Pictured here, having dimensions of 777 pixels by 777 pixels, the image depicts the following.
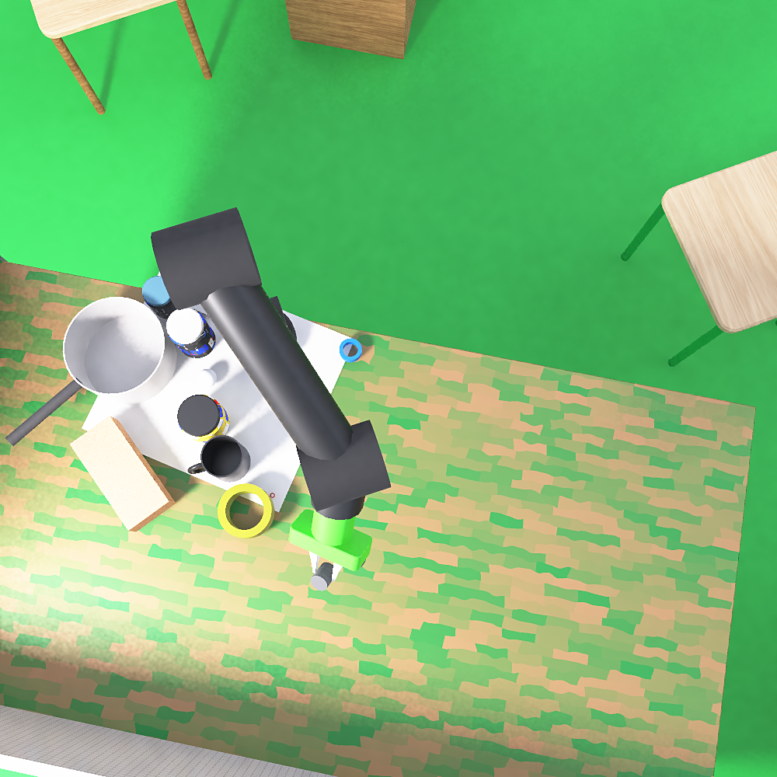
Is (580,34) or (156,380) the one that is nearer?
(156,380)

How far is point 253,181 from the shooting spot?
289.0 cm

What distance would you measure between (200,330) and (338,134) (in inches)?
57.14

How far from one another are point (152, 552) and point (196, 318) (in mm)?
477

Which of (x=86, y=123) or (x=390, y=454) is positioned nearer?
(x=390, y=454)

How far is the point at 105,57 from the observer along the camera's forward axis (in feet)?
9.779

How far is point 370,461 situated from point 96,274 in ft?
6.357

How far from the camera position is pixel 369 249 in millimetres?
2843

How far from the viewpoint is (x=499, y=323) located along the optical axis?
279.4 centimetres

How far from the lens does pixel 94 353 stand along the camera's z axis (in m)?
1.812

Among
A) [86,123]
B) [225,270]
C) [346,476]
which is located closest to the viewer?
[225,270]

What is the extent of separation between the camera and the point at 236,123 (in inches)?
115.46

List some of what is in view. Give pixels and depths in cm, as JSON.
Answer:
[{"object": "jar", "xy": [203, 418], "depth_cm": 168.6}]

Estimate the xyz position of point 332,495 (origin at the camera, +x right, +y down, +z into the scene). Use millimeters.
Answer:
(-78, 147, 1195)

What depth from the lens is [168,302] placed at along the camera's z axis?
5.755ft

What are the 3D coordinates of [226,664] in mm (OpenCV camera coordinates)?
(-317, 540, 1693)

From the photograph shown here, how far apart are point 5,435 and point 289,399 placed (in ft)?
3.019

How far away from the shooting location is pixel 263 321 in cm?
110.4
